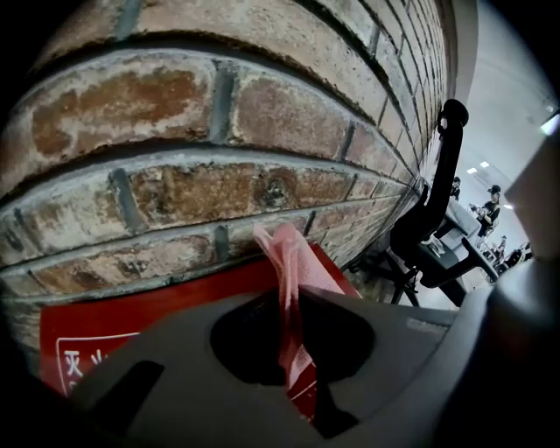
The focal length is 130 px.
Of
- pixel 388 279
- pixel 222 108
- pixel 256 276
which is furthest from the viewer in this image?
pixel 388 279

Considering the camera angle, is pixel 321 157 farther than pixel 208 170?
Yes

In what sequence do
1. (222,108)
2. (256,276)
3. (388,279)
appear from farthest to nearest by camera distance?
(388,279) > (256,276) > (222,108)

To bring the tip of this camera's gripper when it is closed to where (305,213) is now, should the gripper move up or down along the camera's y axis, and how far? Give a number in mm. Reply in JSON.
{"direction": "up", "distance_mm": 65}

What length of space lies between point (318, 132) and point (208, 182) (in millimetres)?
96

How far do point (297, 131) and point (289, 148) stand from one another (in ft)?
0.047

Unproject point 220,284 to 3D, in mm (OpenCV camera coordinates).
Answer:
(-54, 55, 103)

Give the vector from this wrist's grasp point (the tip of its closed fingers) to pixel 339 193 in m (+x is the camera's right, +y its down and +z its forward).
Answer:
(0.075, -0.095, 0.073)

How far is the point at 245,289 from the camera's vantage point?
0.106 meters

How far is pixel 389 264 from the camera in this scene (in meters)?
0.851

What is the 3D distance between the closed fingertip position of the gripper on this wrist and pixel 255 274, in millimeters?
36

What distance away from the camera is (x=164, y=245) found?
0.086 meters

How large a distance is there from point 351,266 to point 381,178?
755 mm

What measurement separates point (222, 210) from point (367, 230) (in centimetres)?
56.7

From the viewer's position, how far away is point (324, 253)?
0.169 m

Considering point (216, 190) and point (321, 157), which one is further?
point (321, 157)

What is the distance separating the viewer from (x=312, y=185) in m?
0.139

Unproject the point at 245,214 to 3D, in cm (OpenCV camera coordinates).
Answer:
(-3.4, -0.7, 11.5)

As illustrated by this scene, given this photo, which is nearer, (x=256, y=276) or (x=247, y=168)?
(x=247, y=168)

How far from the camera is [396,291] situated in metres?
0.627

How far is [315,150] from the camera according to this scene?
0.111 metres

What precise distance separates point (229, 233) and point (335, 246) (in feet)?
1.016

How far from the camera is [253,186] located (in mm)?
102

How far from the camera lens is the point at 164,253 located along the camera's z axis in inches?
3.51

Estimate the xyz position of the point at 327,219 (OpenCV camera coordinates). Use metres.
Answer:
(0.074, -0.005, 0.213)

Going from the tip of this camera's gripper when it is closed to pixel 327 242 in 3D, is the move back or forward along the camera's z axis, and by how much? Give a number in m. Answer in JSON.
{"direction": "forward", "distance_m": 0.180}

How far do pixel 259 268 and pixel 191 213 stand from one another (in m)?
0.080
